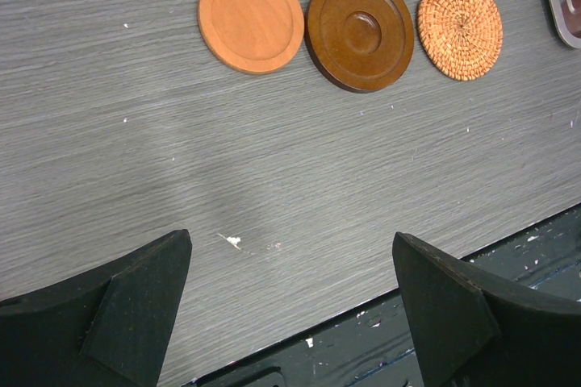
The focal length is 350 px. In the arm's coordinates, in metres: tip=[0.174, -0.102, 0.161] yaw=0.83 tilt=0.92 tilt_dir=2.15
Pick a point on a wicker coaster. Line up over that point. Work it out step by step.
Wicker coaster: pixel (459, 23)
Where the gripper would land: (236, 217)
Error right in the image ~ 0.228 m
Error up in the image ~ 0.197 m
Image right, in the arm's axes = (cos(yaw), sin(yaw)) = (cos(0.83), sin(0.83)) = (0.675, 0.738)
Image up, in the arm's axes = (-sin(yaw), cos(yaw)) = (-0.738, 0.675)
Move = error right * image right + error up * image up = 0.228 * (0.675, 0.738) + 0.197 * (-0.738, 0.675) = (0.009, 0.301) m
New position = tip + move = (0.174, -0.102) + (0.009, 0.301) = (0.183, 0.199) m
Distance to move = sqrt(0.009**2 + 0.301**2) = 0.301 m
Lined up to begin with (within 0.02 m)? 0.301 >= 0.02, so no
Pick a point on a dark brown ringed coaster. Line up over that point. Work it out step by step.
Dark brown ringed coaster: pixel (360, 30)
Where the gripper would land: (236, 217)
Error right in the image ~ 0.112 m
Error up in the image ~ 0.172 m
Image right, in the arm's axes = (cos(yaw), sin(yaw)) = (cos(0.83), sin(0.83)) = (0.675, 0.738)
Image up, in the arm's axes = (-sin(yaw), cos(yaw)) = (-0.738, 0.675)
Move = error right * image right + error up * image up = 0.112 * (0.675, 0.738) + 0.172 * (-0.738, 0.675) = (-0.051, 0.199) m
New position = tip + move = (0.174, -0.102) + (-0.051, 0.199) = (0.123, 0.097) m
Distance to move = sqrt((-0.051)**2 + 0.199**2) = 0.205 m
Lined up to begin with (within 0.02 m)? 0.205 >= 0.02, so no
